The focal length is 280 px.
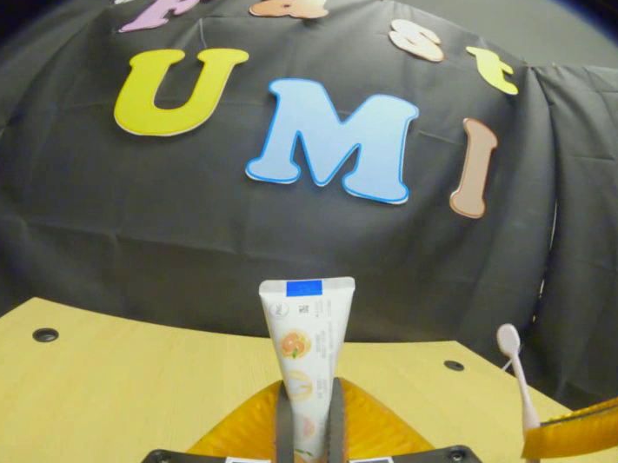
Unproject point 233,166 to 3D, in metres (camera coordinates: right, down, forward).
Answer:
(-0.173, -0.176, 0.616)

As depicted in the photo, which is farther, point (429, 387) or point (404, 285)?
point (404, 285)

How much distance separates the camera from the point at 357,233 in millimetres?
663

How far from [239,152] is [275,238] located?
24.7cm

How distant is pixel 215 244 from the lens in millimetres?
605

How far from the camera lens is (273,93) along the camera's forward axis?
63.4cm

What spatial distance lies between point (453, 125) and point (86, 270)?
3.602 feet

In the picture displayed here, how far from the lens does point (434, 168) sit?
0.691 meters

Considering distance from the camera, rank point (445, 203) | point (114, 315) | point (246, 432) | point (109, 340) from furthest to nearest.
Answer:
point (445, 203) > point (114, 315) > point (109, 340) > point (246, 432)

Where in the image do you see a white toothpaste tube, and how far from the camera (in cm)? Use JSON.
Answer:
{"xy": [308, 340], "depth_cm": 10.1}

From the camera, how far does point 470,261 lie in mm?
709

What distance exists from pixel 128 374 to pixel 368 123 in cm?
79.8

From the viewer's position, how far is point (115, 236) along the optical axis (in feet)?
1.827

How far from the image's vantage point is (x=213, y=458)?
53 millimetres

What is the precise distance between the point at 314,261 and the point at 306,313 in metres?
0.545

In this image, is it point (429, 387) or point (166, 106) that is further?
point (166, 106)

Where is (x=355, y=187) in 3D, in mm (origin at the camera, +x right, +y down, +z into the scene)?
(110, -123, 658)

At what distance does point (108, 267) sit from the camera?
1.801 ft
